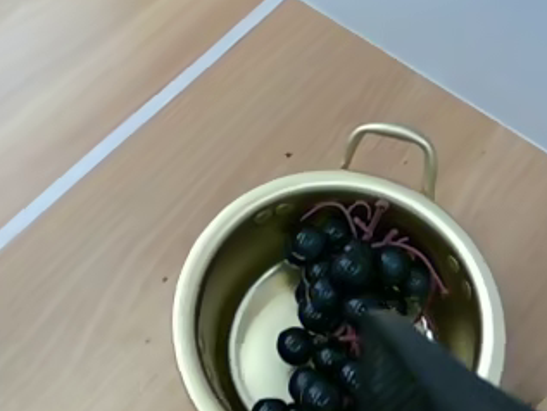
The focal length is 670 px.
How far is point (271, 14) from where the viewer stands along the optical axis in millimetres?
529

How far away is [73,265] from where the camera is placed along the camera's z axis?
439 mm

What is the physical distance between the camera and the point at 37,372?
1.339ft

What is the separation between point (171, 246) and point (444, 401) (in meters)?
0.37

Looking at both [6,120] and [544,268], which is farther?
[6,120]

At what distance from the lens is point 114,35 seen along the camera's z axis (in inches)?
20.75

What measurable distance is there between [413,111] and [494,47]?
7.7 cm

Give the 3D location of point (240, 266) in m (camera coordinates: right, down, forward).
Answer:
(-0.020, 0.036, 0.398)

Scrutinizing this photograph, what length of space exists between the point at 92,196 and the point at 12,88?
0.401ft

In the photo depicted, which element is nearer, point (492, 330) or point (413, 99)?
point (492, 330)

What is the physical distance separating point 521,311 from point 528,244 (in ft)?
0.15

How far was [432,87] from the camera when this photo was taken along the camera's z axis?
49.0cm

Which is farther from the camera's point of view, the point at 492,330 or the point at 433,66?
the point at 433,66

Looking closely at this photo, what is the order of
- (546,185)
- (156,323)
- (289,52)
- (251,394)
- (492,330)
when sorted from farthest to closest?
(289,52) > (546,185) > (156,323) > (251,394) > (492,330)

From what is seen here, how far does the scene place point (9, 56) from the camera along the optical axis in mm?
523

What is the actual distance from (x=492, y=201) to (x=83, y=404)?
287 mm

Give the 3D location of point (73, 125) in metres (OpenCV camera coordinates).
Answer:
(-0.149, -0.060, 0.489)

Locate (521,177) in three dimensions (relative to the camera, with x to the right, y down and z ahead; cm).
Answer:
(16.6, -2.0, 45.3)

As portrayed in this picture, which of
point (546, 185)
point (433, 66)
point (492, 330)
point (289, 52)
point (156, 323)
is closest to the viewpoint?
point (492, 330)

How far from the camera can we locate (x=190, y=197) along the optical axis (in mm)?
458

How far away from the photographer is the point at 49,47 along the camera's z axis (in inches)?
20.65

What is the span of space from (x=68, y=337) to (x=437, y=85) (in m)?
0.31

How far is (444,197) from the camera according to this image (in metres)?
0.45
